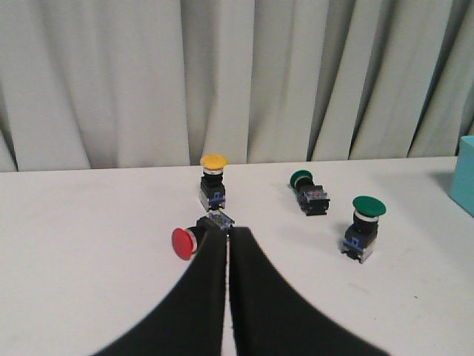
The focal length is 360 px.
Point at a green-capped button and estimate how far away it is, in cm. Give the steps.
Position in the image: (369, 207)
Edge pixels: (354, 198), (383, 213)
Span in pixels = √((383 - 354)² + (213 - 198)²) = 33 px
Physical span ≈ 3.7 cm
Depth = focal length · physical span / span in pixels = 360 · 3.7 / 33 = 40.4 cm
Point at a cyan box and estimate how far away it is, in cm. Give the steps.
Position in the image: (461, 193)
Edge pixels: (461, 138), (461, 206)
Span in pixels = 206 - 138 = 68 px
Physical span ≈ 10.9 cm
Depth = focal length · physical span / span in pixels = 360 · 10.9 / 68 = 57.7 cm
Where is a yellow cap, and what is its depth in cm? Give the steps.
Position in the image: (212, 162)
Edge pixels: (200, 162), (227, 162)
Span in pixels = 227 - 200 = 27 px
Physical span ≈ 3.8 cm
Depth = focal length · physical span / span in pixels = 360 · 3.8 / 27 = 50.7 cm
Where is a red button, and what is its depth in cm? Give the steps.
Position in the image: (181, 237)
Edge pixels: (182, 229), (182, 258)
Span in pixels = 258 - 229 = 29 px
Physical span ≈ 3.6 cm
Depth = focal length · physical span / span in pixels = 360 · 3.6 / 29 = 44.7 cm
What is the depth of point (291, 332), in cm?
6.3
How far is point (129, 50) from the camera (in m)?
0.543
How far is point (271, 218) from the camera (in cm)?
53.5
